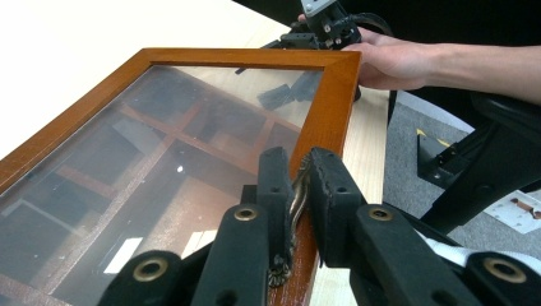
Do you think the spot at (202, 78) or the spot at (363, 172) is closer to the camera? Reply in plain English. The spot at (202, 78), by the look of it.
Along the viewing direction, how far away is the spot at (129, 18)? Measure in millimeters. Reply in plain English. It's roughly 368 millimeters from the lens.
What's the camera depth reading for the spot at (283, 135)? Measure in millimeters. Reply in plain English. Roughly 185 millimeters from the viewpoint.
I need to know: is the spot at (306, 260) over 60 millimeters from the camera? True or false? True
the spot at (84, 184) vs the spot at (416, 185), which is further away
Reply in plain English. The spot at (416, 185) is farther.
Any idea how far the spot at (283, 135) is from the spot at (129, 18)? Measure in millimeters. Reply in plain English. Best guess: 319 millimeters.
